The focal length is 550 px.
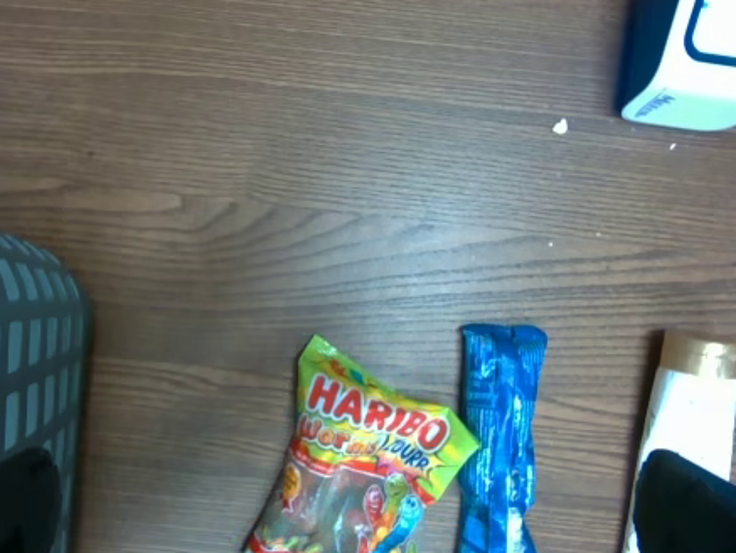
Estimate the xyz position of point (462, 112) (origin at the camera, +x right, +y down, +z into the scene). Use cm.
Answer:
(7.0, -12.4, 41.8)

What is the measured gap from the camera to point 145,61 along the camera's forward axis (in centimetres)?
39.8

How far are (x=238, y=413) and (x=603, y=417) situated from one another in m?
0.28

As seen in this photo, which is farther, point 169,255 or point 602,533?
point 602,533

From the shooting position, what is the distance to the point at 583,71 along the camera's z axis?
42.8 cm

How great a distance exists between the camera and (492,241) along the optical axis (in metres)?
0.42

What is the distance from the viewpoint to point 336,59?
0.41 metres

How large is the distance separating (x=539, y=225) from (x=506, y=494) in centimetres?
19.7

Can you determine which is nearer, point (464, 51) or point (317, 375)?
point (317, 375)

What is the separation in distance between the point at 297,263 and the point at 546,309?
0.19 metres

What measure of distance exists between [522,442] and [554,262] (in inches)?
5.38

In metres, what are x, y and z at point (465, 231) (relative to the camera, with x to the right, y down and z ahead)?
(0.073, -0.033, 0.417)

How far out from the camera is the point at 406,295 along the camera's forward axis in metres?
0.41

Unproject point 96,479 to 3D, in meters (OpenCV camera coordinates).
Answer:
(-0.200, 0.150, 0.389)

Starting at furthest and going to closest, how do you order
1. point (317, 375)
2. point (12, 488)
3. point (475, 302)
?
point (475, 302) > point (317, 375) > point (12, 488)

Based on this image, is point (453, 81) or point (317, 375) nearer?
point (317, 375)

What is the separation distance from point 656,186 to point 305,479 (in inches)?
13.42

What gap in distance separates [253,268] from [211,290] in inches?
1.38

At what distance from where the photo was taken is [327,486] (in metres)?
0.37

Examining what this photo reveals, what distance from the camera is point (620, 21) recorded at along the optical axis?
16.97 inches

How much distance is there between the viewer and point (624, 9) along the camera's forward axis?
43.1cm

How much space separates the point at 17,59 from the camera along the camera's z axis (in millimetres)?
389

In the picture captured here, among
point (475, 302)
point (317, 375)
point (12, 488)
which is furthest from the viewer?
point (475, 302)
